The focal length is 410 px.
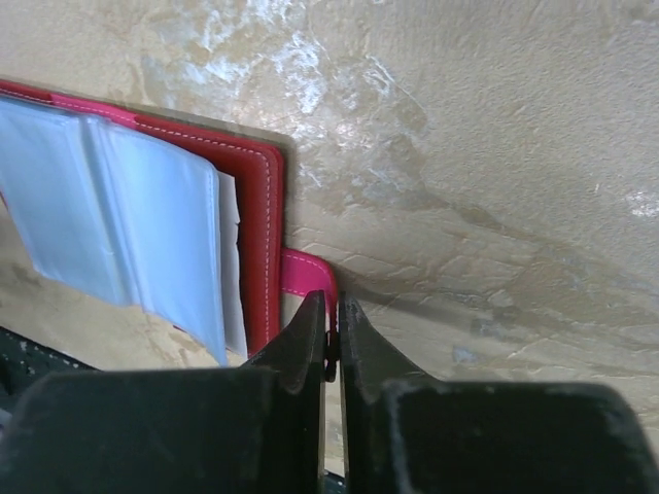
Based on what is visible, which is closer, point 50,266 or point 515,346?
point 515,346

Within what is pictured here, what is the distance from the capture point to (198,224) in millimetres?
140

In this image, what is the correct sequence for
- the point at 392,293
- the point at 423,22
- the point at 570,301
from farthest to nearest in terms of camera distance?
the point at 392,293 > the point at 570,301 > the point at 423,22

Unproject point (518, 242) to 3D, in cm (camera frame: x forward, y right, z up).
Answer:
(12.0, 5.4, 0.3)

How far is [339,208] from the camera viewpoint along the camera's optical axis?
0.138 metres

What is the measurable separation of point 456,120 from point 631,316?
0.079 metres

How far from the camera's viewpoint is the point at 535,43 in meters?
0.094

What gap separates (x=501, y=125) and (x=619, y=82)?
0.086 ft

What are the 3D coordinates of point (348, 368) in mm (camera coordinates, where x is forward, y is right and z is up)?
(80, 2, -23)

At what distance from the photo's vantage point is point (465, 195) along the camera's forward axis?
119mm

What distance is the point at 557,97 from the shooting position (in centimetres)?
9.8

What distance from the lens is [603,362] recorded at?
0.429 feet

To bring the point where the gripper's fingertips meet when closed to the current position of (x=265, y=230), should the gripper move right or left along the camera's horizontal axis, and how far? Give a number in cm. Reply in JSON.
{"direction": "left", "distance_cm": 2.4}

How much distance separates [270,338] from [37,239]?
128mm

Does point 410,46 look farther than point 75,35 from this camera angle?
No

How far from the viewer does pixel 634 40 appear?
3.44 inches

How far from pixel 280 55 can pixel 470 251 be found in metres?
0.083

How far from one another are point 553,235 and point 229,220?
101mm

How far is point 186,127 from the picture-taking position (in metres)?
0.140

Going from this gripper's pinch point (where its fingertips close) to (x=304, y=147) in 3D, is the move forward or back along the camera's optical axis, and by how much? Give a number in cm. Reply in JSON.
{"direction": "back", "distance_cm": 1.9}

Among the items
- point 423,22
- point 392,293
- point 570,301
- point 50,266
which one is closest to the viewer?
point 423,22

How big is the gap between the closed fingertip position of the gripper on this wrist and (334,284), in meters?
0.008

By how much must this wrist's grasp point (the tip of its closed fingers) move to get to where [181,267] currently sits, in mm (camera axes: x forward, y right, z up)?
(9, -60, 12)

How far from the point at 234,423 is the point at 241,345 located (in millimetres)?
146

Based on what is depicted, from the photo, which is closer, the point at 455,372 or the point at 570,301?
the point at 570,301

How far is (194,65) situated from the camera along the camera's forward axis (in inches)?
5.11

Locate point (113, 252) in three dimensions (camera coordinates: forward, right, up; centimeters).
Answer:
(17.8, -9.9, 0.0)
